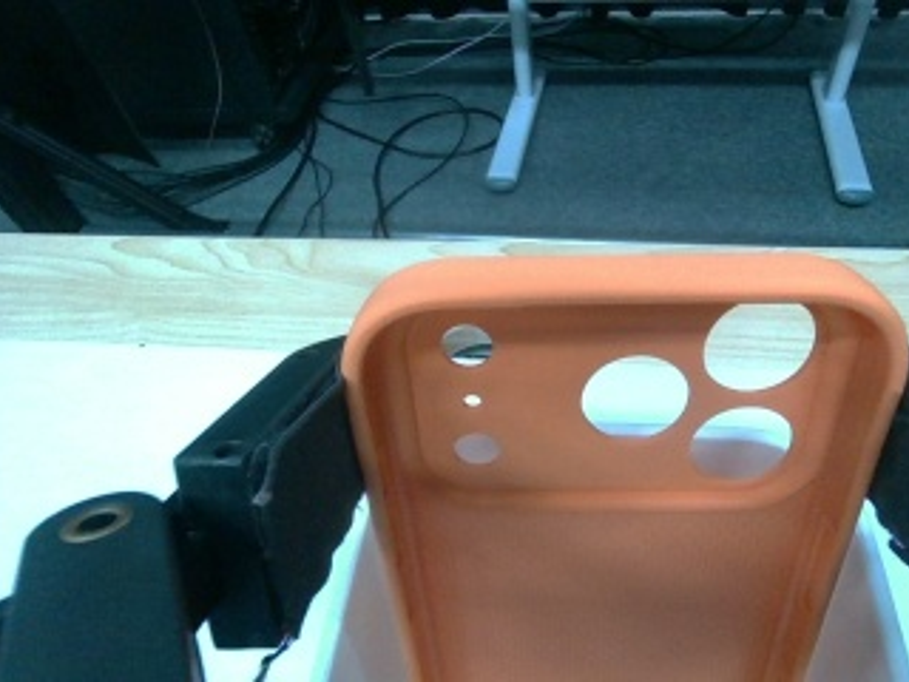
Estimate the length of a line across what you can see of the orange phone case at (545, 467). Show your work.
True size ≈ 7.2 cm
Opposite edges: (365, 467), (873, 467)
Size in pixels = 873 − 365 = 508 px
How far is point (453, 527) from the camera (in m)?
0.103
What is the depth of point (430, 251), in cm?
34.2
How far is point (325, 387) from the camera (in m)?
0.080
